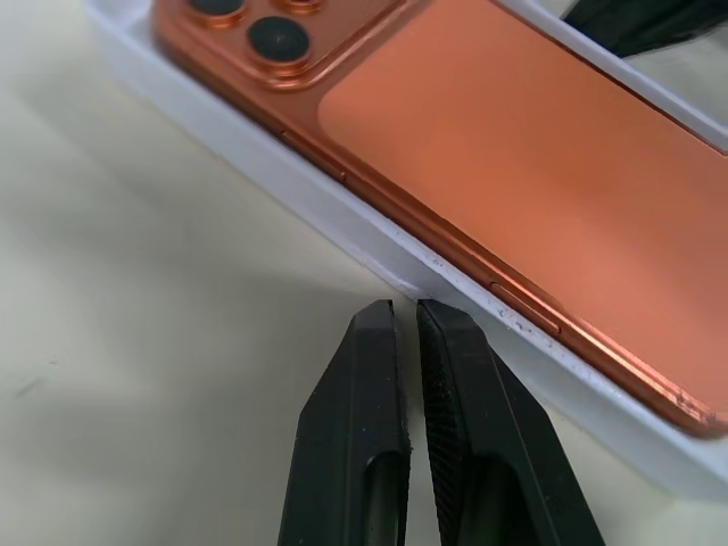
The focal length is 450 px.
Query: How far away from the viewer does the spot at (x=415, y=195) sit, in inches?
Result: Depth: 3.5 in.
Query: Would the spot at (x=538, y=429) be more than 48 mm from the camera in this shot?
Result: Yes.
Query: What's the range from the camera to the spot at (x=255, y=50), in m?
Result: I'd say 0.090 m.
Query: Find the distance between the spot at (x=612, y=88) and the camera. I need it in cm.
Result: It's 11.3 cm away.
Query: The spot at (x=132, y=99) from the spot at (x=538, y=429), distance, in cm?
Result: Approximately 11.6 cm.
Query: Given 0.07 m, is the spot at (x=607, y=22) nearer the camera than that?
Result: No.
